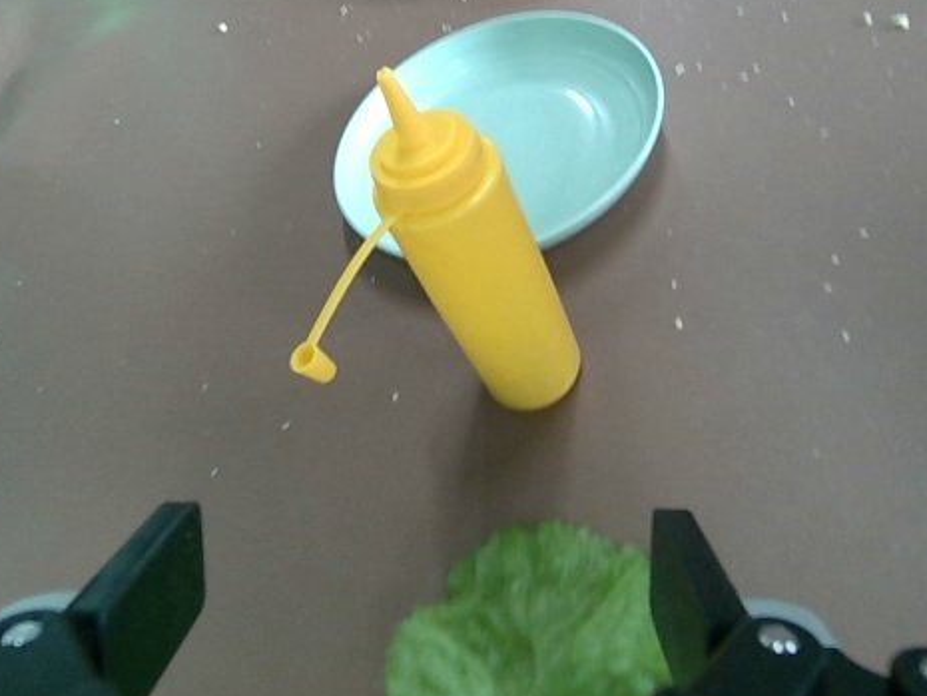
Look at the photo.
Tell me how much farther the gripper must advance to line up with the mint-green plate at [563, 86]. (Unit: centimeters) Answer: Counting only the direction the gripper points, the mint-green plate at [563, 86] is ahead of the jaw tips by 32.8 cm.
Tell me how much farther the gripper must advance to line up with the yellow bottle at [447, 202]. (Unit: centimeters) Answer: Counting only the direction the gripper points, the yellow bottle at [447, 202] is ahead of the jaw tips by 9.9 cm.
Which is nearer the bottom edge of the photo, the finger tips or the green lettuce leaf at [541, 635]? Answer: The green lettuce leaf at [541, 635] is nearer the bottom of the photo than the finger tips.
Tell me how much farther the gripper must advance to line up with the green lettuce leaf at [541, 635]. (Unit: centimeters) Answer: Counting only the direction the gripper points, the green lettuce leaf at [541, 635] is ahead of the jaw tips by 11.2 cm.
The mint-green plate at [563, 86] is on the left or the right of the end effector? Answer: The mint-green plate at [563, 86] is positioned to the gripper's right.
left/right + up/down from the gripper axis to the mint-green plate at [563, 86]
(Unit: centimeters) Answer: Aligning the claw with the mint-green plate at [563, 86] in gripper coordinates takes 6.2 cm to the right and 12.0 cm up.
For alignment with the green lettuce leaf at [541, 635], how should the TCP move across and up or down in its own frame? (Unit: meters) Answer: The sideways and vertical offset from the gripper's axis to the green lettuce leaf at [541, 635] is 0.033 m to the right and 0.100 m down.
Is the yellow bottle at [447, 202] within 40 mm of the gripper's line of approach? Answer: no
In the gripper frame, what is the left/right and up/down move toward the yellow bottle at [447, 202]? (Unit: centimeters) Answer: The alignment correction needed for the yellow bottle at [447, 202] in the end effector's frame is 0.1 cm to the left and 6.3 cm up.
